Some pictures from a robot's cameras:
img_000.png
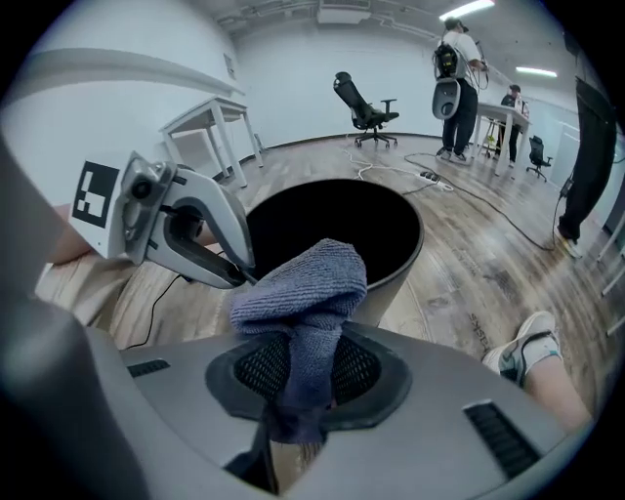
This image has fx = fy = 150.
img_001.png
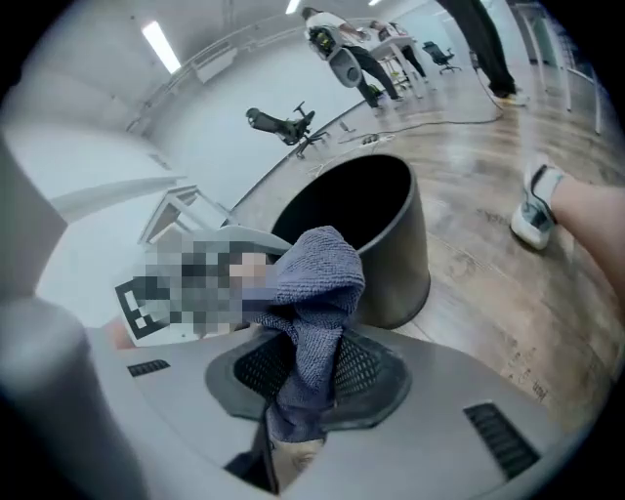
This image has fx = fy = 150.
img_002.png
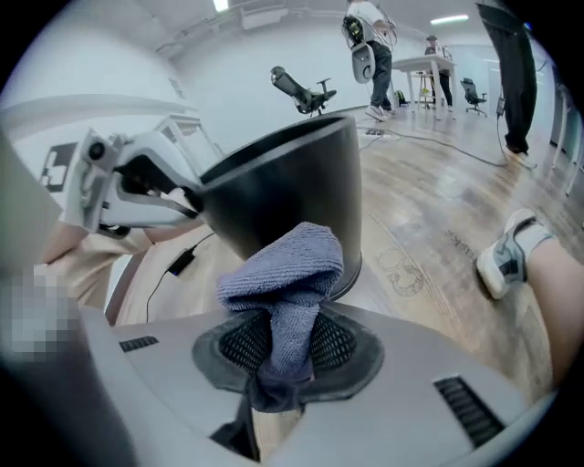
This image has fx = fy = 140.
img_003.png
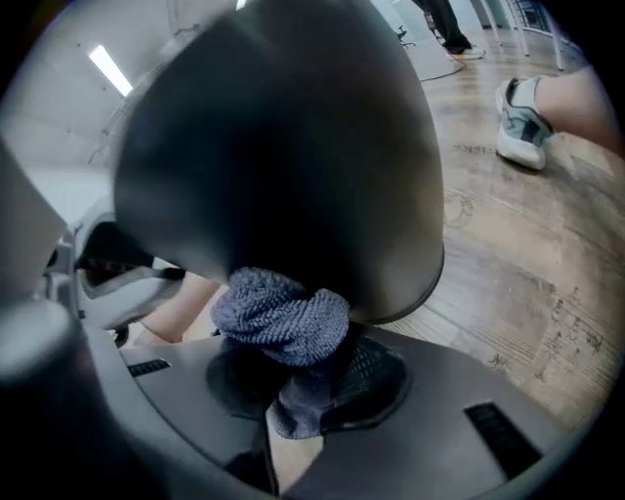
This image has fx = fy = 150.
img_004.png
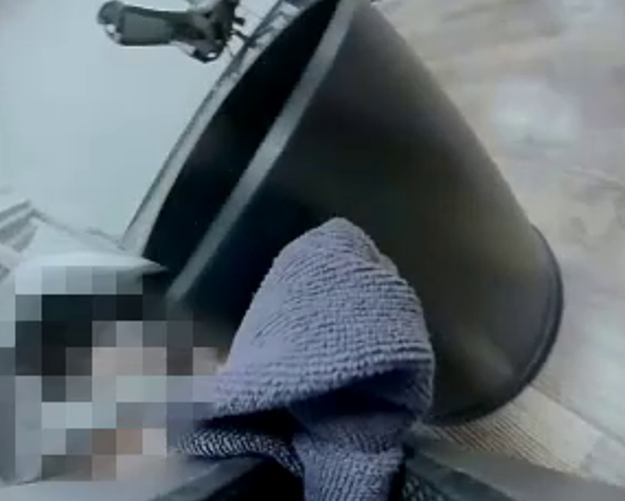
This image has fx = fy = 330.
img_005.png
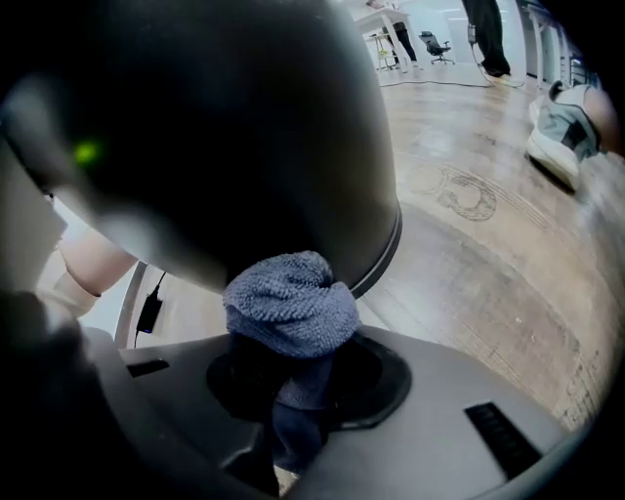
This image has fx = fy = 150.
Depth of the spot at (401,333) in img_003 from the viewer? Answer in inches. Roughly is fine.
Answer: 6
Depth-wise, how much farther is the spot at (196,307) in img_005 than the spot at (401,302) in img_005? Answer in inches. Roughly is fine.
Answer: 5
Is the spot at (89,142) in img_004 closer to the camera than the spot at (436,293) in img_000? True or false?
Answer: False.
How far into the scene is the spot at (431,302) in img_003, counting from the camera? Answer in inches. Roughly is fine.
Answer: 6
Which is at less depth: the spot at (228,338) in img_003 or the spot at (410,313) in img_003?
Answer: spot at (228,338) in img_003
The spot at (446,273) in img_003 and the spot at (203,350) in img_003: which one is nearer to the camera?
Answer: spot at (203,350) in img_003
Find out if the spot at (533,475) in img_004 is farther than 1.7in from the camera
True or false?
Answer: True.
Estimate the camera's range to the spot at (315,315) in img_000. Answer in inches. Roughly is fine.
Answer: 3
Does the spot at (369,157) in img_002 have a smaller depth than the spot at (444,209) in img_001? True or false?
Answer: False.
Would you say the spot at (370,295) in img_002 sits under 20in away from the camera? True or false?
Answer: True.
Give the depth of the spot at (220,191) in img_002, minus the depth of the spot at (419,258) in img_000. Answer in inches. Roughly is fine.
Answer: -12
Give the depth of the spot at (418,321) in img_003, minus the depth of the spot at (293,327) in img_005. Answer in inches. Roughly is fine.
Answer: 4
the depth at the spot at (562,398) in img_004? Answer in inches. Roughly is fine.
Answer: 8
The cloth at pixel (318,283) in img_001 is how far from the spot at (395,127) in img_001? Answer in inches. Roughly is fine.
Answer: 52
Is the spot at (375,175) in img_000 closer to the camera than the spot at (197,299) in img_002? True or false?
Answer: False.
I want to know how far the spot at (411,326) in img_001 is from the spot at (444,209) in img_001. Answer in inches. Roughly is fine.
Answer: 13
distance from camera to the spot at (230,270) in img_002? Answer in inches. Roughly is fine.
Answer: 15
